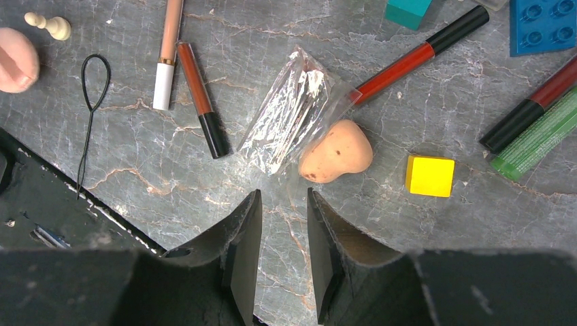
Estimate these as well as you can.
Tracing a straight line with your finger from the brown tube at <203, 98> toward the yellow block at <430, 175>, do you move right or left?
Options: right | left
right
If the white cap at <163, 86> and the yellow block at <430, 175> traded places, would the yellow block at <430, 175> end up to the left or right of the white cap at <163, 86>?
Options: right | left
left
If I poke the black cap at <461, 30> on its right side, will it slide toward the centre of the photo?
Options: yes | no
yes
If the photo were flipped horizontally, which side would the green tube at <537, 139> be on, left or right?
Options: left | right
left
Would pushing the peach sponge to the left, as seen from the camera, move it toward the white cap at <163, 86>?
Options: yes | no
yes
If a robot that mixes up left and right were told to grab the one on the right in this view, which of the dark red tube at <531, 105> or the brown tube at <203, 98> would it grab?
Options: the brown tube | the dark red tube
the brown tube
